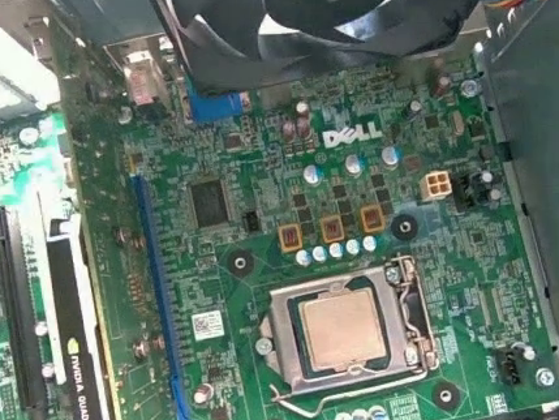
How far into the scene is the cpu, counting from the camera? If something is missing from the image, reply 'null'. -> approximately 8.6in
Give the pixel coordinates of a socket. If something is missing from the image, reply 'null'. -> <405, 338>
